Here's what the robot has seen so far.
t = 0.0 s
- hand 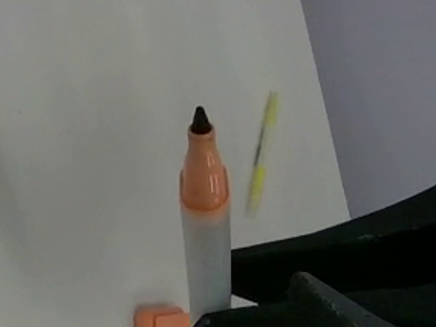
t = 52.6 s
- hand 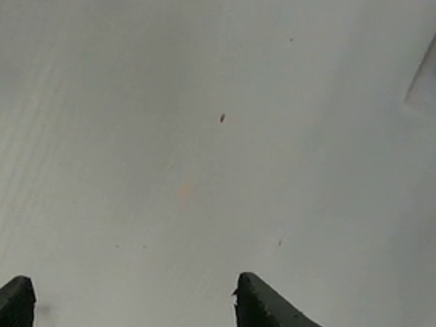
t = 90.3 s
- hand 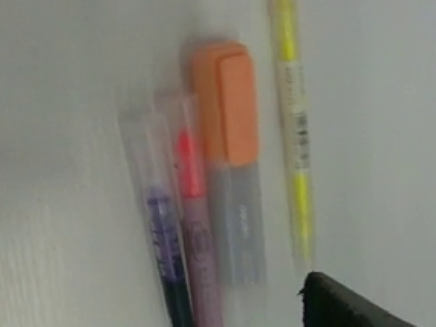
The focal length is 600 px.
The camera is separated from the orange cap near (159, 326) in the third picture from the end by 39.3 cm.
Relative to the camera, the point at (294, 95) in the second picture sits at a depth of 29.4 cm.
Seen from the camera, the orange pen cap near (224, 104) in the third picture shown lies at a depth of 22.6 cm.
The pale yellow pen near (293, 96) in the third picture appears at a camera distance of 25.9 cm.
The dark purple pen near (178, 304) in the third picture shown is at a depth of 24.0 cm.
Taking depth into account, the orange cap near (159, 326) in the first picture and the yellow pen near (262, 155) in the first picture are 23.4 cm apart.
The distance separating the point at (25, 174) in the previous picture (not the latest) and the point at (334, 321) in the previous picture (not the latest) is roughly 21.6 cm.
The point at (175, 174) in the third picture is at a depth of 23.4 cm.
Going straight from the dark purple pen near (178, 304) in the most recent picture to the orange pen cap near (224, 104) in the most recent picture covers 8.2 cm.
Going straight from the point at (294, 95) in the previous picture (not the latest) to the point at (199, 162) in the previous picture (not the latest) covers 5.6 cm.
